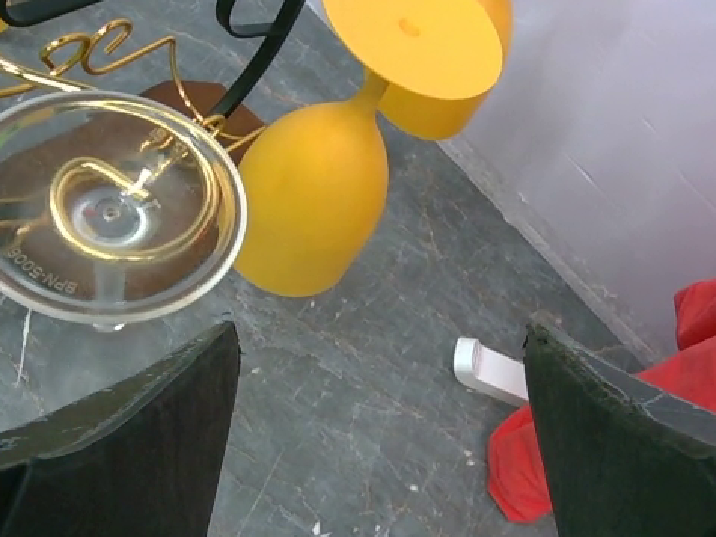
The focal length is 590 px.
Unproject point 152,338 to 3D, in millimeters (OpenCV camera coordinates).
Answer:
(-135, 47, 395)

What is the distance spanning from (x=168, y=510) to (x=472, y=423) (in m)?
0.377

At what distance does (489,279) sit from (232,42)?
12.54 inches

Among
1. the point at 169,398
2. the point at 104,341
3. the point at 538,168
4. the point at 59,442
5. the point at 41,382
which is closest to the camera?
the point at 59,442

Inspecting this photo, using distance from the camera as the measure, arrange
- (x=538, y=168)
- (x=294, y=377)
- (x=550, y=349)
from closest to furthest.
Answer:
(x=550, y=349) → (x=294, y=377) → (x=538, y=168)

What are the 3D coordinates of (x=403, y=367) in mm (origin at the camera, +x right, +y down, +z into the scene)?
(35, 76, 452)

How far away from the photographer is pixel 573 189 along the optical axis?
0.509m

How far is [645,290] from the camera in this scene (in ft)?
1.672

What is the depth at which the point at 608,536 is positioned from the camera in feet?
0.303

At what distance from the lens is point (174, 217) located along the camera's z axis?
17.0 centimetres

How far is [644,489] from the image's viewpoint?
0.079 m

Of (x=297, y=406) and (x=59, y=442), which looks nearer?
(x=59, y=442)

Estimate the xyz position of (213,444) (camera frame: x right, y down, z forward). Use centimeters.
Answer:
(-3.1, 3.8, 12.7)

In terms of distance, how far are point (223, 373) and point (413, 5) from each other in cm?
16.1

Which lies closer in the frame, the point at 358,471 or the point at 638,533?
the point at 638,533

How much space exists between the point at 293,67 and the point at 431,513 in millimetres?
408

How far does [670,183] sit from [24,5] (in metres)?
0.433

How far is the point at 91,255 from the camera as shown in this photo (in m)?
0.157

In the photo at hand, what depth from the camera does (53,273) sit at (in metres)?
0.147

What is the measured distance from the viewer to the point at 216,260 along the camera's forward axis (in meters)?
0.164

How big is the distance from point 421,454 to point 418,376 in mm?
59

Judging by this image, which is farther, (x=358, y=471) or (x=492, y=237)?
(x=492, y=237)

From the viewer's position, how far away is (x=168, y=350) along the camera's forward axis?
0.396m
